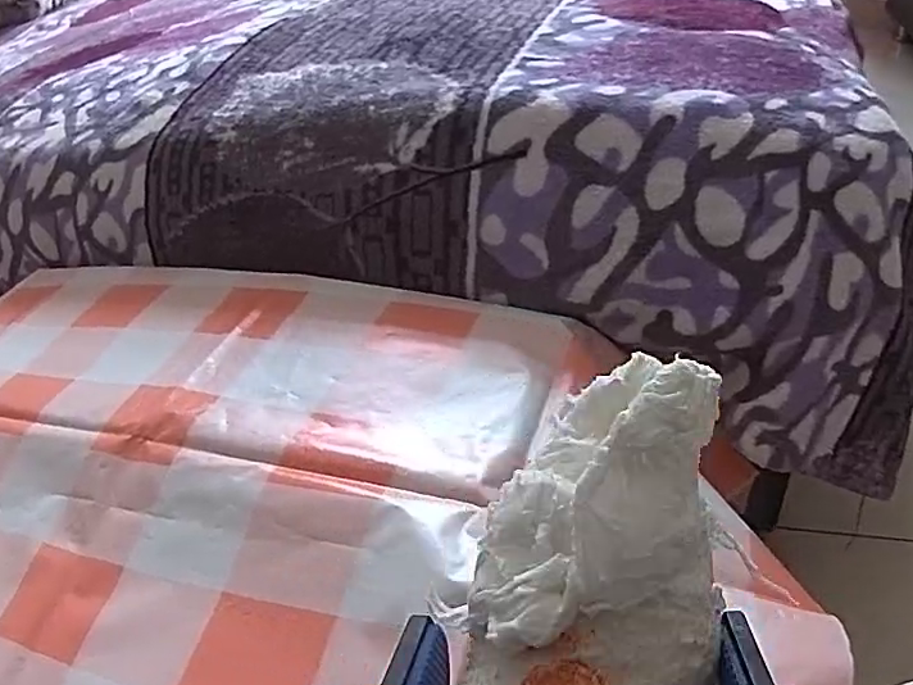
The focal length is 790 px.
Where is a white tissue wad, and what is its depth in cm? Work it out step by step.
Position in the image: (593, 600)
Endpoints: (463, 620), (711, 671)
Span in the image = sqrt((711 - 463)^2 + (671 - 620)^2) = 253 px
True span: about 3.5 cm
Distance = focal length * true span / span in the image = 790 * 3.5 / 253 = 10.9 cm
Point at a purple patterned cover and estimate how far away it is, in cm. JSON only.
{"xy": [636, 131], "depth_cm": 45.9}
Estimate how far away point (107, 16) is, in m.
1.009
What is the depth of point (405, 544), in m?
0.320
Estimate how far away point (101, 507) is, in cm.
33.8
